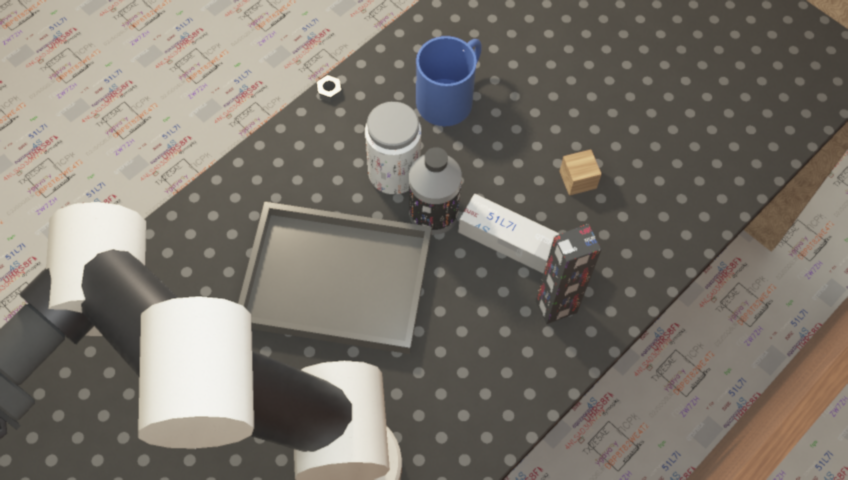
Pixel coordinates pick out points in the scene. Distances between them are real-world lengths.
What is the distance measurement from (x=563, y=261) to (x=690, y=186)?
35.7cm

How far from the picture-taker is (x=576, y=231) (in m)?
1.229

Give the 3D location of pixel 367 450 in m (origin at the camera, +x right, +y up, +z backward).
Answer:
(-0.058, -0.217, -1.072)

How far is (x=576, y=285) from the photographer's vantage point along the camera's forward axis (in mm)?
1299

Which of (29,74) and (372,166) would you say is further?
(29,74)

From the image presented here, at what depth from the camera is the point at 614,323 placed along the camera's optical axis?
139.4 centimetres

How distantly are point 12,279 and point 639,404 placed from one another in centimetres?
128.8

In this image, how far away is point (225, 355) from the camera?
0.906m

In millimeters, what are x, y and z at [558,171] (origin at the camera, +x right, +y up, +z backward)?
(194, 99, -1496)

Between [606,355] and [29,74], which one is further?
[29,74]

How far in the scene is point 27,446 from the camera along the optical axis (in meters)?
1.312

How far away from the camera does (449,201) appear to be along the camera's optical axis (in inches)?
54.03

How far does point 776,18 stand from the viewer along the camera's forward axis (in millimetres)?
1622

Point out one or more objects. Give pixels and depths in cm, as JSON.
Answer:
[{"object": "block", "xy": [580, 172], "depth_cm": 144.8}, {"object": "bottle", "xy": [434, 191], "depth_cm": 134.9}]

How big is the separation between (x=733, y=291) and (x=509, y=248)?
2.920 ft

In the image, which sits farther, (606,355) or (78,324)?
(606,355)

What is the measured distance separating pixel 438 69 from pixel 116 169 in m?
0.987

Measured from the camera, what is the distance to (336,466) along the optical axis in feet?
3.507
